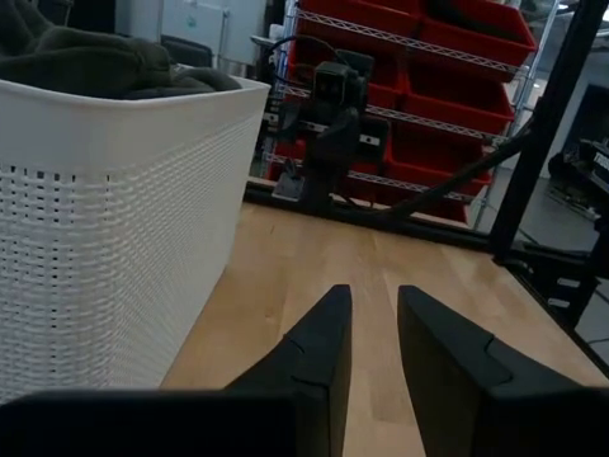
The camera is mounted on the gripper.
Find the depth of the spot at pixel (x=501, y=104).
around 215.4 centimetres
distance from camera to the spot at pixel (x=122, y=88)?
around 23.0 centimetres
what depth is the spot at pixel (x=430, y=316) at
around 8.2 centimetres
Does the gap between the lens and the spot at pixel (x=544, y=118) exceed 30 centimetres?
yes
